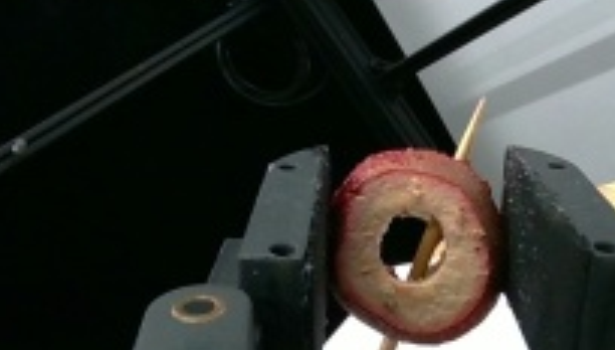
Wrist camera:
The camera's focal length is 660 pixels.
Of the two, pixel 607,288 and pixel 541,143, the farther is pixel 541,143.
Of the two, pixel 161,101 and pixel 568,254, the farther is pixel 161,101.
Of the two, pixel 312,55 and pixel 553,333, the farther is pixel 312,55.
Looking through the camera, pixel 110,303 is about 1.41 m away.
